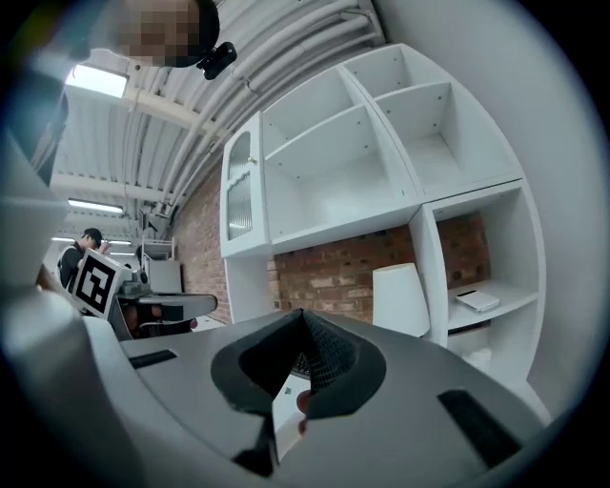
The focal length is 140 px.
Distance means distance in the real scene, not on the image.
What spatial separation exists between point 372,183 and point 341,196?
135 mm

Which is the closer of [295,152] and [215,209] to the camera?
[295,152]

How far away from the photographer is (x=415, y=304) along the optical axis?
0.276 meters

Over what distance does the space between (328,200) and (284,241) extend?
0.306m

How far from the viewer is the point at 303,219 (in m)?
0.655

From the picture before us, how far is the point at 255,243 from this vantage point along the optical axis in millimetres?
457

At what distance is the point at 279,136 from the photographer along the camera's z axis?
0.638 meters

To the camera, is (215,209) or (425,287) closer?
(425,287)

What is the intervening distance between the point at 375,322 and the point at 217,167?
6.695 ft

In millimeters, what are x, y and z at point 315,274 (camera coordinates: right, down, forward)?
(58, 166, 706)

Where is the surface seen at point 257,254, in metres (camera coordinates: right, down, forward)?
(-0.210, 0.060, 0.634)

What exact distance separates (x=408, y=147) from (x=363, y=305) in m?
0.689

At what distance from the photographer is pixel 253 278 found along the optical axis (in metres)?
0.694

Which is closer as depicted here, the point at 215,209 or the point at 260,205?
the point at 260,205

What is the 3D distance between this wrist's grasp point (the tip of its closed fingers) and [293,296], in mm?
715

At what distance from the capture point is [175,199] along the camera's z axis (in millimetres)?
1960

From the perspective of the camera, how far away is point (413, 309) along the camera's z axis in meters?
0.273

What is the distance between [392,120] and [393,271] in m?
0.482

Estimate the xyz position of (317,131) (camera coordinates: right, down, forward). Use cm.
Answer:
(4.4, -35.6, 40.2)

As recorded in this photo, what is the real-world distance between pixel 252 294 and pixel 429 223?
731mm

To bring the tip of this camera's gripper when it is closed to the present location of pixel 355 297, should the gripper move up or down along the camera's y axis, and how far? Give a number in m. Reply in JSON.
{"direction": "down", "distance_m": 0.199}

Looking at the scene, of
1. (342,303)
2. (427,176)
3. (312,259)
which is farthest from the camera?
(312,259)

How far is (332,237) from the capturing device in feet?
1.665

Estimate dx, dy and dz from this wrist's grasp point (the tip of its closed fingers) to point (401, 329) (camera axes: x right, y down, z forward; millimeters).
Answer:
(235, 154, 162)

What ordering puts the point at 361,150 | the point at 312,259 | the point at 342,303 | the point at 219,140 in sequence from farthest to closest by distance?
the point at 219,140, the point at 312,259, the point at 342,303, the point at 361,150

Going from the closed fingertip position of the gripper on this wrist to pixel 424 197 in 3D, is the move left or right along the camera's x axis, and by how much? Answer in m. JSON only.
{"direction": "right", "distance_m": 0.253}

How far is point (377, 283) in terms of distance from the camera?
0.346 meters
